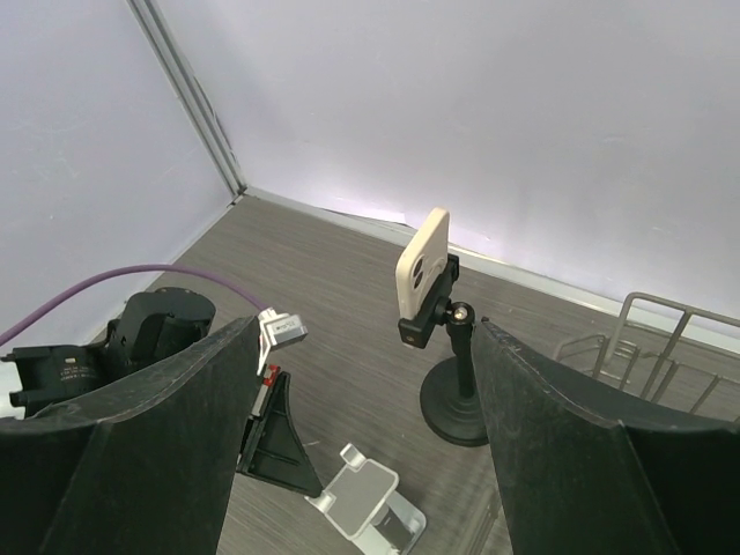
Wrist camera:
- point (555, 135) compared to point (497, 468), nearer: point (497, 468)
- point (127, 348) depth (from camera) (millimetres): 369
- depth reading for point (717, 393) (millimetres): 492
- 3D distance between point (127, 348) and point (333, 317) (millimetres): 323
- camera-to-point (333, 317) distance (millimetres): 658
